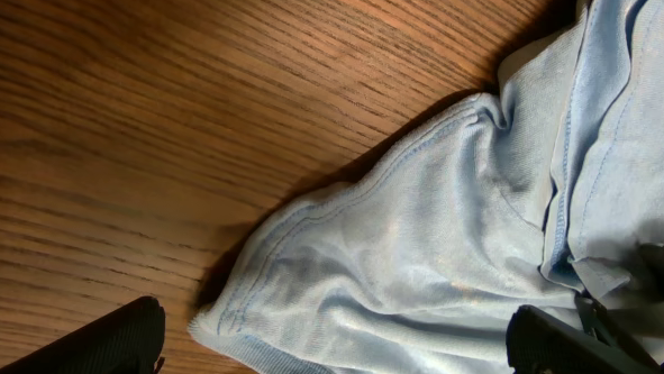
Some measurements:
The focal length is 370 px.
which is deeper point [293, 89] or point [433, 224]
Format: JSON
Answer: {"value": "point [433, 224]"}
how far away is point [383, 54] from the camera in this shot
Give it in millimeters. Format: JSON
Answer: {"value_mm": 147}
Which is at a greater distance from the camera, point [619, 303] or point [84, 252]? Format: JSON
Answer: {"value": "point [619, 303]"}
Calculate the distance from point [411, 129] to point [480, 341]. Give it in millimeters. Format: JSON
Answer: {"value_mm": 131}
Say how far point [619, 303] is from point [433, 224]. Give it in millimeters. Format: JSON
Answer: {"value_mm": 129}
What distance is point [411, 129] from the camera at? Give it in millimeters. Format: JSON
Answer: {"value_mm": 162}
